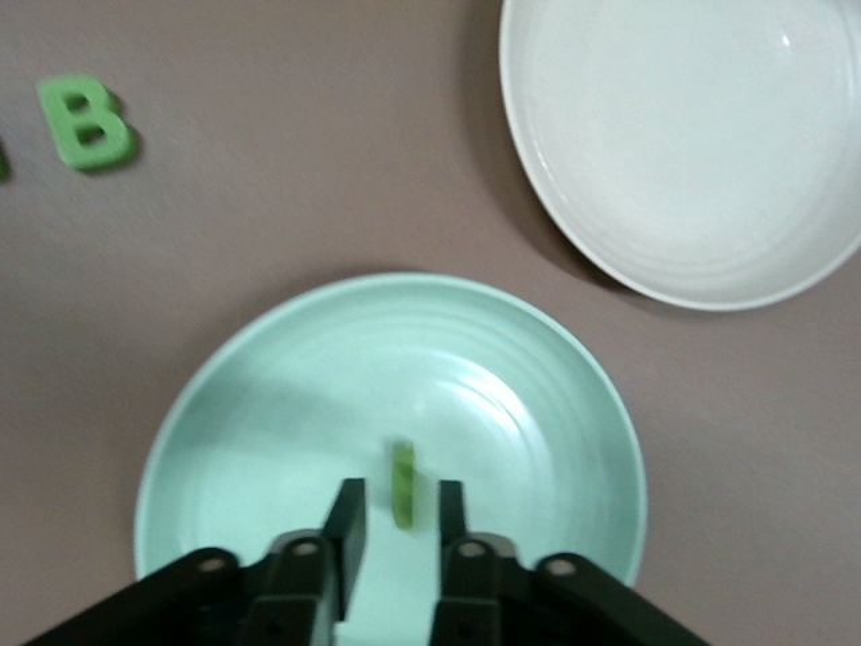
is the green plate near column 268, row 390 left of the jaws Yes
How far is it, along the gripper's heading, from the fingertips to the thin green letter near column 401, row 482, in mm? 49 millimetres
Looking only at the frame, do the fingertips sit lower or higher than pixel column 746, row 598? Higher
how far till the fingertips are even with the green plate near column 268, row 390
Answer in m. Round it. 0.04 metres
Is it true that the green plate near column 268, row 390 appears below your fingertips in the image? No
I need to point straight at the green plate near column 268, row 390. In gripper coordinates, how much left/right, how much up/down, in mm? Left: 55 millimetres / up: 34 millimetres
